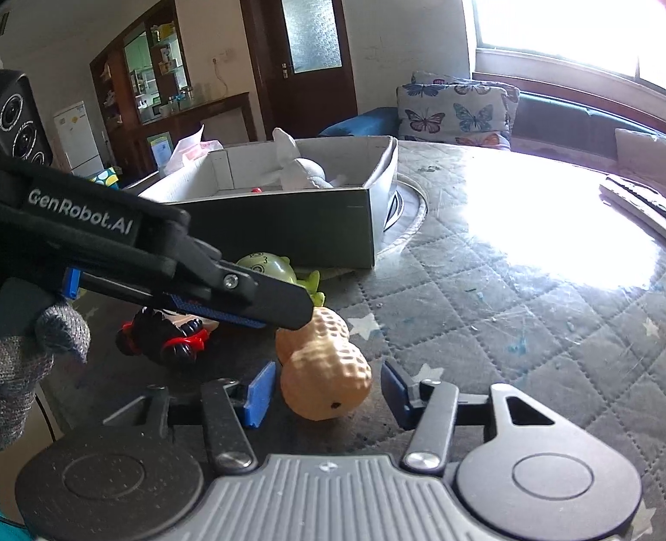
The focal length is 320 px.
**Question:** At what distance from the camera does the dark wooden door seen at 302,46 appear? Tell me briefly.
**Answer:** Estimated at 222.0 centimeters.

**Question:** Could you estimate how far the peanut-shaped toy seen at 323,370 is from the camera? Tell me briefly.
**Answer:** The depth is 12.8 centimeters.

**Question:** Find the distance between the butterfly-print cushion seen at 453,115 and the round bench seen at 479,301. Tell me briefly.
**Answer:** My estimate is 152.5 centimeters.

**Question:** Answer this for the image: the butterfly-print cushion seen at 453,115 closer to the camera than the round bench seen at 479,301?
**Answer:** no

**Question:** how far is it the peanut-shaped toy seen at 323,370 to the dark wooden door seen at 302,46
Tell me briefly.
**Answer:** Somewhere around 285.7 centimeters.

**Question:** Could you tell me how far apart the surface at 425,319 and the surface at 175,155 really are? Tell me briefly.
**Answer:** Roughly 54.2 centimeters.

